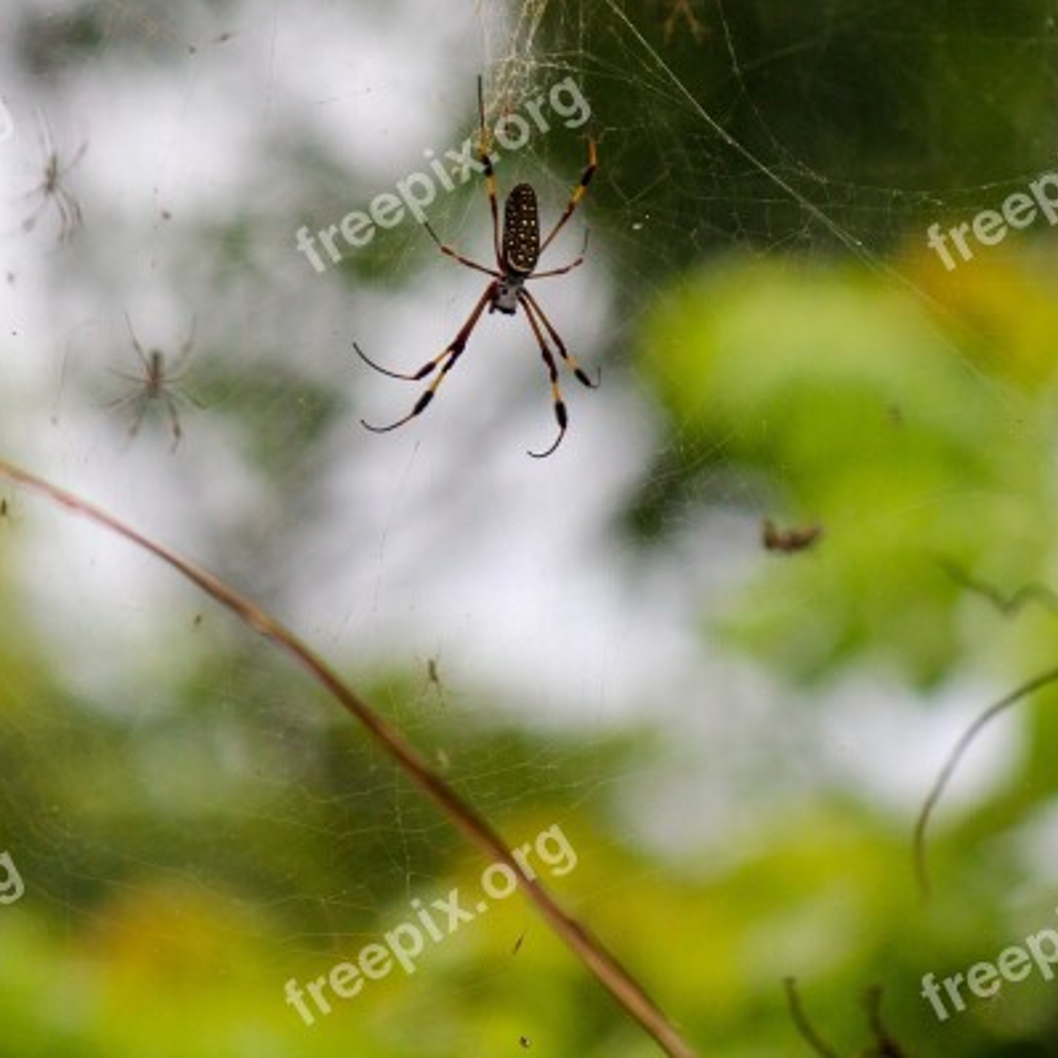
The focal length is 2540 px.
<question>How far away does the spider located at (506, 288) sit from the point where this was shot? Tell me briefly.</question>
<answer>Approximately 66.2 cm.</answer>
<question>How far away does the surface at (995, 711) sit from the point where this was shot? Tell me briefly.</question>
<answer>Approximately 65.9 cm.</answer>
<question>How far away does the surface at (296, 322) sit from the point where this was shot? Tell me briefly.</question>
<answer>Approximately 68.0 cm.</answer>
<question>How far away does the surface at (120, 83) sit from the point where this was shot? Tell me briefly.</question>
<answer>Approximately 67.6 cm.</answer>
